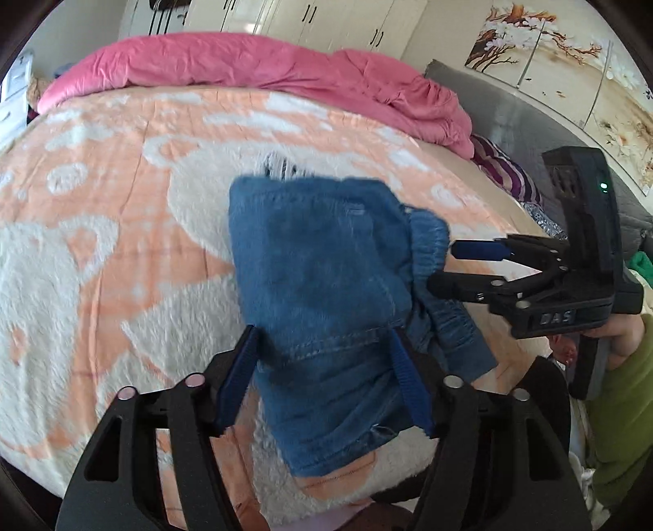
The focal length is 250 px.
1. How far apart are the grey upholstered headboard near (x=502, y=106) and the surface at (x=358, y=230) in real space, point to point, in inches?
approx. 72.5 in
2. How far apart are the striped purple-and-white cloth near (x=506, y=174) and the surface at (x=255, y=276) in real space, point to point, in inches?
approx. 51.4 in
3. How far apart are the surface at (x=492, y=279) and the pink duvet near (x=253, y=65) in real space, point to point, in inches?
approx. 33.0 in
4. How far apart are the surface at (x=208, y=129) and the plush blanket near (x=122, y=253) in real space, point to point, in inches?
approx. 10.3 in
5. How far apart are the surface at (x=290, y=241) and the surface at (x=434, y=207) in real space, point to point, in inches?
approx. 12.1 in
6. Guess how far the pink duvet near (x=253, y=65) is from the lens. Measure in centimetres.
approx. 56.7 cm
